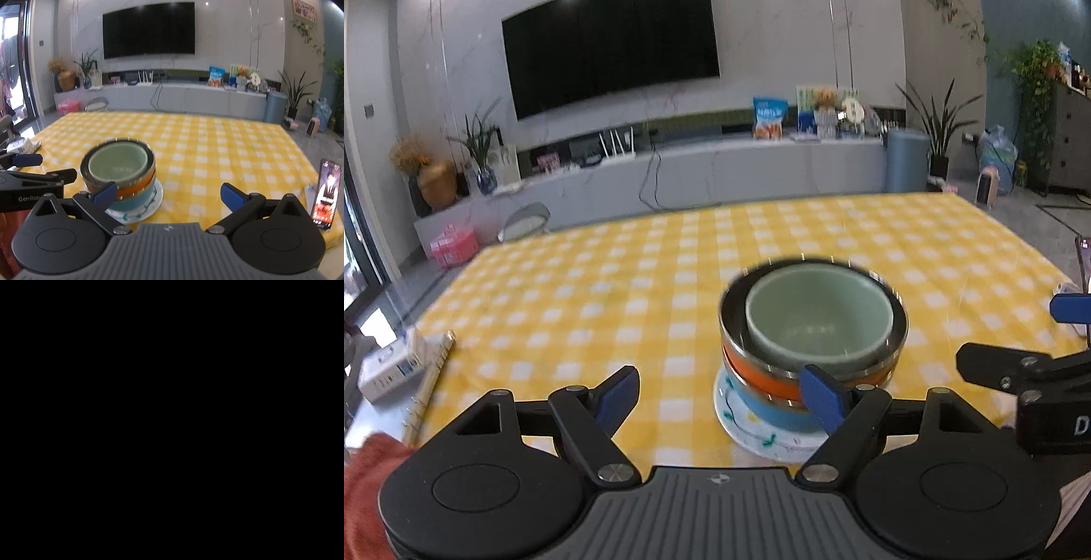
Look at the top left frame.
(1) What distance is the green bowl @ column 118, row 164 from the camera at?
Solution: 271 mm
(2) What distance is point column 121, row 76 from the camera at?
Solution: 2008 mm
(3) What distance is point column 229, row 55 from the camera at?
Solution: 1607 mm
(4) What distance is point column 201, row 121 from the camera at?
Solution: 640 mm
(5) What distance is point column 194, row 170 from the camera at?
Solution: 390 mm
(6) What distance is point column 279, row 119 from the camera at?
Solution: 1423 mm
